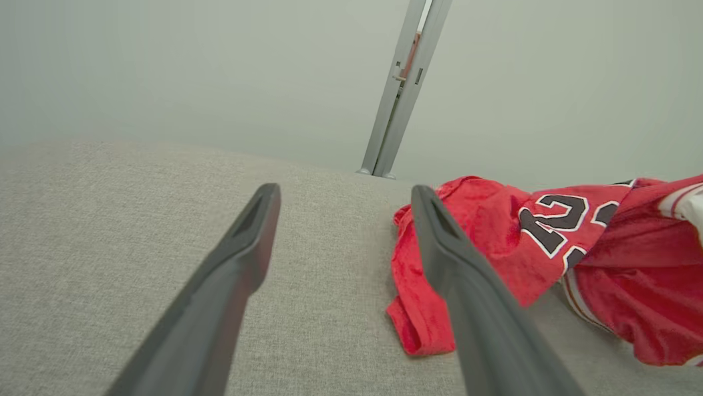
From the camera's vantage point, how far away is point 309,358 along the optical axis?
0.729 feet

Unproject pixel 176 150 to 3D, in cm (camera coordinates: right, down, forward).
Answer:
(-22.9, -6.2, 41.2)

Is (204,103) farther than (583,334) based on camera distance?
Yes

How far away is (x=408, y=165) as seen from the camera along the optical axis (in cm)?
82.6

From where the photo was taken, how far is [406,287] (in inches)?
10.62

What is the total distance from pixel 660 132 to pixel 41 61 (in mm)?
1466

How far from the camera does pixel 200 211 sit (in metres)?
0.31

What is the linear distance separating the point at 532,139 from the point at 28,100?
1175 mm

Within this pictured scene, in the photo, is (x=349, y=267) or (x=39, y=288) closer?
(x=39, y=288)

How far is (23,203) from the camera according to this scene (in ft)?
0.88

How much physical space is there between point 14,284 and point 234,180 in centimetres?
21.1

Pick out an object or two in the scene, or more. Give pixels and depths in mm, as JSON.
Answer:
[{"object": "garment", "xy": [496, 247], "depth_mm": 279}]

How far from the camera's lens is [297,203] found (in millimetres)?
364

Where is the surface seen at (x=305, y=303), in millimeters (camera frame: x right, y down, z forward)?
(-36, 81, 256)

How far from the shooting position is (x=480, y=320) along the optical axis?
6.8cm

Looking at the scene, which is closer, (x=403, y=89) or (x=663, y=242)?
(x=663, y=242)

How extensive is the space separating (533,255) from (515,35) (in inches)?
23.80

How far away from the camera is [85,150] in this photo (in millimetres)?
367
